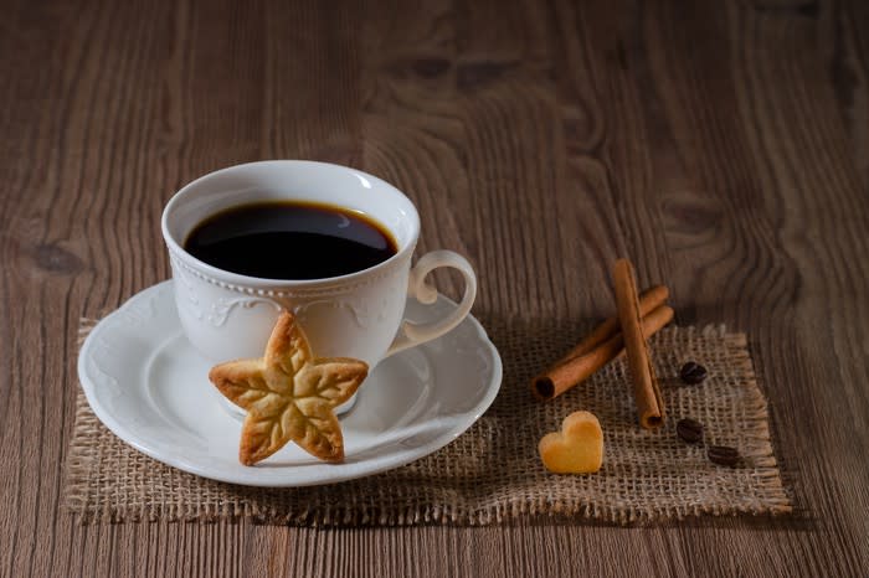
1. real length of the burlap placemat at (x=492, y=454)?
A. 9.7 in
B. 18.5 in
A
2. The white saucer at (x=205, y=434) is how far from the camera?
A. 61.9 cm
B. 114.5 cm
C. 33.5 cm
A
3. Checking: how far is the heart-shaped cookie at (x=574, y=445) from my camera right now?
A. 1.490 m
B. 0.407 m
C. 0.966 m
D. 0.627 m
D
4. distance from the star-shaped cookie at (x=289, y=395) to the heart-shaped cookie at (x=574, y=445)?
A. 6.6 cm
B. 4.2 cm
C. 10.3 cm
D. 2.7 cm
C
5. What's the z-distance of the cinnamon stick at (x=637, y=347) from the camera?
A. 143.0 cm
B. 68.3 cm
B
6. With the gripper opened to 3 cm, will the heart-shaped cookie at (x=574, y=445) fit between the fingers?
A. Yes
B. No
A
